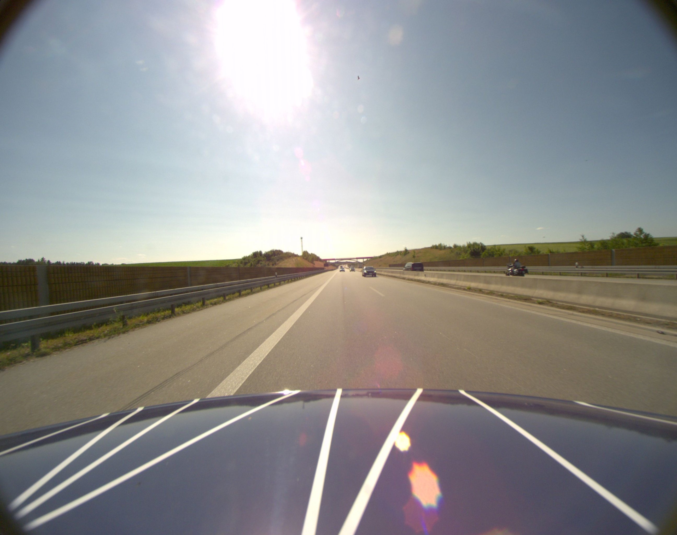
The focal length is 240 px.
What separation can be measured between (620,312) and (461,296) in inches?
220

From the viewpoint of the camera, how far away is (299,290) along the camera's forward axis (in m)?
17.6

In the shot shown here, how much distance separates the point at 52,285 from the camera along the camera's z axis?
6550 mm

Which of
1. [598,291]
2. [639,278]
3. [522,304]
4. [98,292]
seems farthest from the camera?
[639,278]

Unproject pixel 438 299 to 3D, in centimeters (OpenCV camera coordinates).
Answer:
(461, 136, 1109)

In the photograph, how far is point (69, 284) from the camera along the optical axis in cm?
695

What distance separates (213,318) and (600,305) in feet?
40.0

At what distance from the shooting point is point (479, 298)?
36.2 ft

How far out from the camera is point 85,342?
6.10m

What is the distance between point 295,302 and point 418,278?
15.3 m

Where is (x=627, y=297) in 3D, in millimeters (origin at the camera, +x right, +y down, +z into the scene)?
(7679, 719, 6349)

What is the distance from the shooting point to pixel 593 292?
721cm

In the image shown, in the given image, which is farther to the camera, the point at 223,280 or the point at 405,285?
the point at 405,285

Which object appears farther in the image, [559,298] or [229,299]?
[229,299]

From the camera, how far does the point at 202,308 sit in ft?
33.7

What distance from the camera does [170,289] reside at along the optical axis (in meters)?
11.0

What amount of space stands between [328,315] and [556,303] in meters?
7.96

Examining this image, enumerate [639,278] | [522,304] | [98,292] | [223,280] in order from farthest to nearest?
[639,278] > [223,280] > [522,304] > [98,292]

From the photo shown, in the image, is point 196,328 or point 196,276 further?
point 196,276

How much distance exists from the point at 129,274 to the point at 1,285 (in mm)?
3346

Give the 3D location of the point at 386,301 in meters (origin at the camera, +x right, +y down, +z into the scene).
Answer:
(2.20, 1.45, 11.12)

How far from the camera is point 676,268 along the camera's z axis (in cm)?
1511

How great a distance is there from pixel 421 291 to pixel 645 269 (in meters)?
18.4
